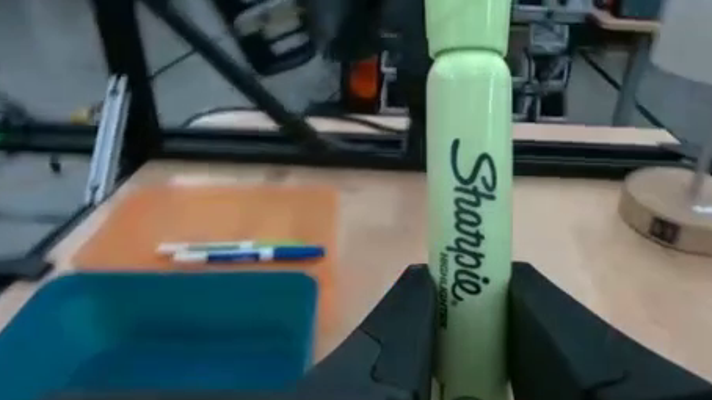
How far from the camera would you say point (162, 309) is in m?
0.366

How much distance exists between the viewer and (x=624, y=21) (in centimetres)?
191.5

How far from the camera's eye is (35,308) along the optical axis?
0.343m

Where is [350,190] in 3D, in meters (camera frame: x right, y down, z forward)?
(-0.005, -0.011, 0.600)

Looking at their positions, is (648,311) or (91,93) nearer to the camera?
(648,311)

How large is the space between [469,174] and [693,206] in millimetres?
520

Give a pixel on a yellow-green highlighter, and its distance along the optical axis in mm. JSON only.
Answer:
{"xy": [464, 149], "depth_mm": 84}

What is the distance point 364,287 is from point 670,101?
3.189 metres

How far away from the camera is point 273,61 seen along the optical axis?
257mm

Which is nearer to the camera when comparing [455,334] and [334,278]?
[455,334]

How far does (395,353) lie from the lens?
66 mm

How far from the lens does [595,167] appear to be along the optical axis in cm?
60.6

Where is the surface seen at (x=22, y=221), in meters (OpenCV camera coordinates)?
(-1.260, 0.083, 2.064)

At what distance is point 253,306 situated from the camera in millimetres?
361

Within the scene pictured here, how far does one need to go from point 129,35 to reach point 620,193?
0.595 m

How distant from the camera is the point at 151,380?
36.4cm

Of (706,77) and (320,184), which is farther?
(320,184)

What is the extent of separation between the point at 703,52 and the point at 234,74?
48.4 centimetres
